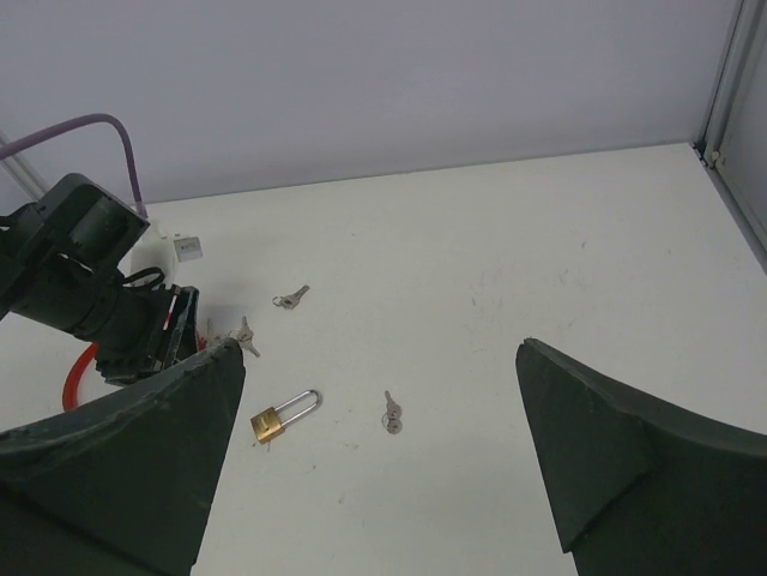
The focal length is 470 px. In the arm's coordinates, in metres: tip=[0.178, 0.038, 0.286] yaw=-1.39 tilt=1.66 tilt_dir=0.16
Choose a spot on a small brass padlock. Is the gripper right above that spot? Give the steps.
Small brass padlock: pixel (267, 425)
Spot straight below the gripper: (466, 573)
Offset right in the picture ≈ -0.178 m
Offset up in the picture ≈ 0.135 m
Picture right, in the arm's axes = (cos(yaw), sin(yaw)) = (cos(-1.39), sin(-1.39)) = (0.180, -0.984)
Picture up, in the arm's axes = (-sin(yaw), cos(yaw)) = (0.984, 0.180)
Move = offset right × picture right + offset up × picture up = -0.178 × (0.180, -0.984) + 0.135 × (0.984, 0.180) = (0.101, 0.199) m
New position = tip + move = (0.178, 0.038) + (0.101, 0.199) = (0.279, 0.237) m
Length of the move = √(0.101² + 0.199²) = 0.223 m
Lined up (within 0.02 m)? 0.223 ≥ 0.02, so no
